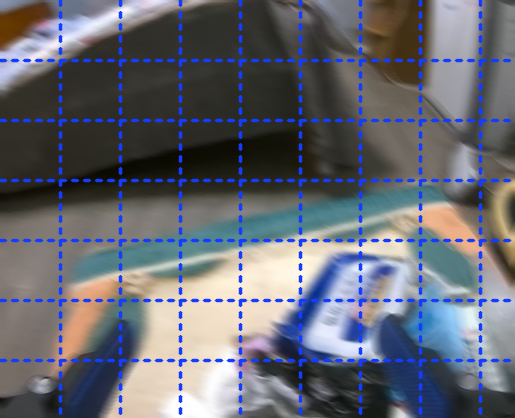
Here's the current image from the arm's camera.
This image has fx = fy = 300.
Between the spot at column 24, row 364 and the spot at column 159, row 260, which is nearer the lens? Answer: It's the spot at column 159, row 260.
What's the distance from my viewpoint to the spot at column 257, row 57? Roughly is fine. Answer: 62cm from the camera.
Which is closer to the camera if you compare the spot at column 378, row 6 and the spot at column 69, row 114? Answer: Should be the spot at column 69, row 114.
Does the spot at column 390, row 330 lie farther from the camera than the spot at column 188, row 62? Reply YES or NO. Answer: NO
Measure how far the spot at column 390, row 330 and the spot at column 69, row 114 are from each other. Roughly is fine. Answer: Roughly 95cm.
